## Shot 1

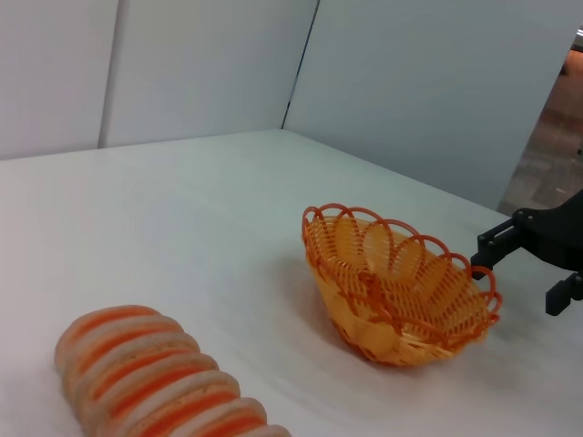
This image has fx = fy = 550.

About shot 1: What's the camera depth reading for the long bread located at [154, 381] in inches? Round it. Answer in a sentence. Looking through the camera, the long bread located at [154, 381] is about 9 in away.
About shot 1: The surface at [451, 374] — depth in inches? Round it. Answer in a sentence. The z-distance from the camera to the surface at [451, 374] is 14 in.
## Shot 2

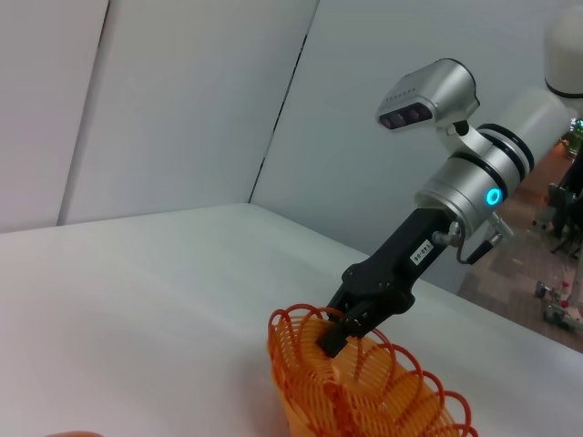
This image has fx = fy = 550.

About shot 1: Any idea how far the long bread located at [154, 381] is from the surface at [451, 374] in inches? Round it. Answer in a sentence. The straight-line distance between the long bread located at [154, 381] and the surface at [451, 374] is 8 in.
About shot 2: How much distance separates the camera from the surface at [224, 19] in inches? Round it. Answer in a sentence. The camera sees the surface at [224, 19] at a depth of 26 in.
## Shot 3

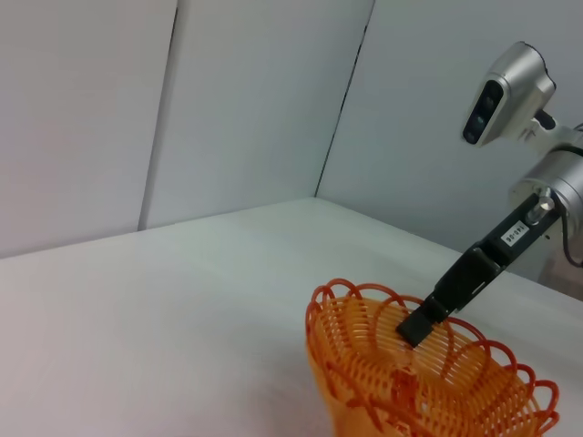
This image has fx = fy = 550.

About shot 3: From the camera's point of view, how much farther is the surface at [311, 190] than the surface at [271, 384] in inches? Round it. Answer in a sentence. Depth-wise, the surface at [311, 190] exceeds the surface at [271, 384] by 21 in.
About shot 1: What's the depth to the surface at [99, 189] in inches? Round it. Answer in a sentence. Judging by eye, the surface at [99, 189] is 19 in from the camera.
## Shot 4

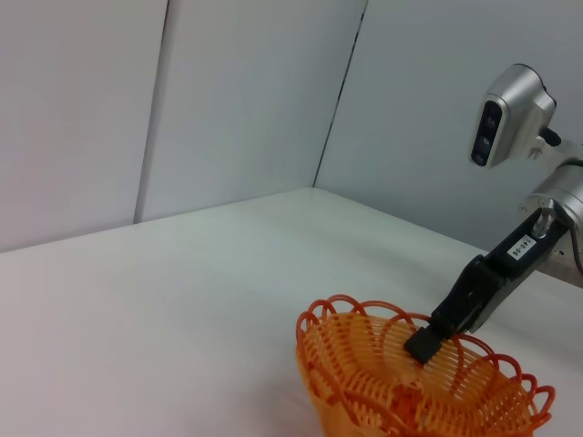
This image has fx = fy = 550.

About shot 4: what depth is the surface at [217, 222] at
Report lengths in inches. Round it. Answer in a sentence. The estimated depth of the surface at [217, 222] from the camera is 25 in.
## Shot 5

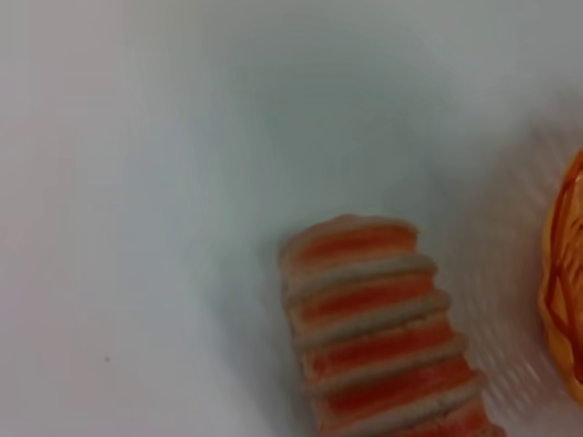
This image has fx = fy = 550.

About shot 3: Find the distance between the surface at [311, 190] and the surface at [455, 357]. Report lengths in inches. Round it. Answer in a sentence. Measured point to point, the surface at [311, 190] and the surface at [455, 357] are 21 in apart.
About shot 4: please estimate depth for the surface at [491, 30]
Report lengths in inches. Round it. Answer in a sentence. The distance between the lens and the surface at [491, 30] is 30 in.
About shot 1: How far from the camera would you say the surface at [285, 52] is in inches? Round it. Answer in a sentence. Looking through the camera, the surface at [285, 52] is about 32 in away.
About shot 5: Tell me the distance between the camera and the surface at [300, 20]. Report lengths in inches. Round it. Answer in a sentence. The distance from the camera to the surface at [300, 20] is 10 in.
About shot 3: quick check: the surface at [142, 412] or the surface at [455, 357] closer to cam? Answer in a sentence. From the camera's viewpoint, the closer of the surface at [142, 412] and the surface at [455, 357] is the surface at [142, 412].
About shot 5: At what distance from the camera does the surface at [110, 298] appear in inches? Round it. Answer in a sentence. The camera sees the surface at [110, 298] at a depth of 8 in.
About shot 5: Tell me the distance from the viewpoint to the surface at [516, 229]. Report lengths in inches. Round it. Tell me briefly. The surface at [516, 229] sits 10 in from the camera.
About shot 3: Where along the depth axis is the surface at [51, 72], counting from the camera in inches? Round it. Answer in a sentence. The surface at [51, 72] appears at a camera distance of 16 in.
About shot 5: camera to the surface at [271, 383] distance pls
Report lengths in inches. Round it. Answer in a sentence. From where the picture was taken, the surface at [271, 383] is about 8 in away.
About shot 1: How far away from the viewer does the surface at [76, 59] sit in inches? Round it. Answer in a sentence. The range from the camera to the surface at [76, 59] is 19 in.
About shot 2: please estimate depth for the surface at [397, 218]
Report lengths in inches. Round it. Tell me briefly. The depth of the surface at [397, 218] is 34 in.
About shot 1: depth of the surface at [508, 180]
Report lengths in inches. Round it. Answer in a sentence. The surface at [508, 180] appears at a camera distance of 32 in.
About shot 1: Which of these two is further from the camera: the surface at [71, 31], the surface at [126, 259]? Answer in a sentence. Out of the surface at [71, 31] and the surface at [126, 259], the one further from the camera is the surface at [71, 31].
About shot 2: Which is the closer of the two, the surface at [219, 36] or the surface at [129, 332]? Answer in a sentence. For the surface at [219, 36] versus the surface at [129, 332], closer to the camera is the surface at [129, 332].
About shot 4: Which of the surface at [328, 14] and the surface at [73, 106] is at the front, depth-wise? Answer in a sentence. Comparing how far the surface at [328, 14] and the surface at [73, 106] are from the camera, the nearer is the surface at [73, 106].
